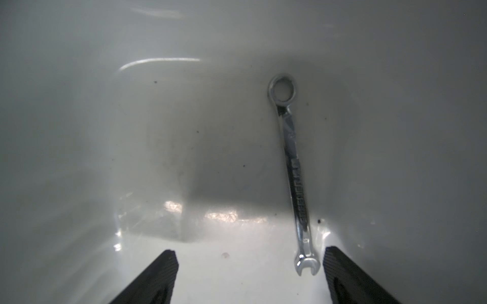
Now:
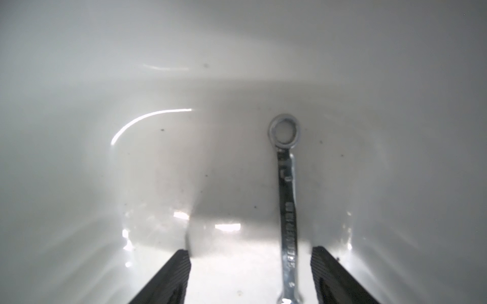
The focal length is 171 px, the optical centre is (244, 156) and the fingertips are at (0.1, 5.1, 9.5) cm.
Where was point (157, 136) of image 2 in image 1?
[150, 88]
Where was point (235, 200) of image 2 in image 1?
[236, 159]
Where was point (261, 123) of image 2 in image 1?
[260, 81]
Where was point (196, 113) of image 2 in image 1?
[192, 65]
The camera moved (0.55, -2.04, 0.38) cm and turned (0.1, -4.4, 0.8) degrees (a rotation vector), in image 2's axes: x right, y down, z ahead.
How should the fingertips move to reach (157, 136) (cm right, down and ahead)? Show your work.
Match in image 1: (150, 88)
Lens distortion: small
Corrected for the turn = (150, 88) rotated by (-0.1, 4.4, -0.8) degrees = (166, 92)
Shift in y = 92 - 136 = -44 px
Pixels from centre = 92 - 156 = -64 px
Depth = (focal length × move down - pixels from centre × move ahead) / shift = (171 × (-2.04) - (-64) × 0.38) / (-44) = (-348.84 - (-24.32)) / (-44) = -324.52 / (-44) = 7.4 cm
Right of the camera = (x - centre x) × depth / focal length = (157 - 244) × 7.4 / 171 = -3.8 cm
Down from the camera = (y - centre y) × depth / focal length = (136 - 156) × 7.4 / 171 = -0.9 cm
From the fingertips = (right, down, depth) - fingertips = (-3.8, -0.9, 7.4) - (0.1, 5.1, 9.5) = (-3.9, -6.0, -2.1) cm
Between the fingers? no
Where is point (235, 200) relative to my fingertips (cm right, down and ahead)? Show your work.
Match in image 1: (236, 159)
Lens distortion: small, but non-square pixels can throw off triangulation
Depth by eye ≈ 9.2 cm
Right of the camera ≈ -0.5 cm
Down from the camera ≈ 2.2 cm
From the fingertips = (right, down, depth) - fingertips = (-0.5, 2.2, 9.2) - (0.1, 5.1, 9.5) = (-0.6, -2.9, -0.3) cm
Between the fingers? no
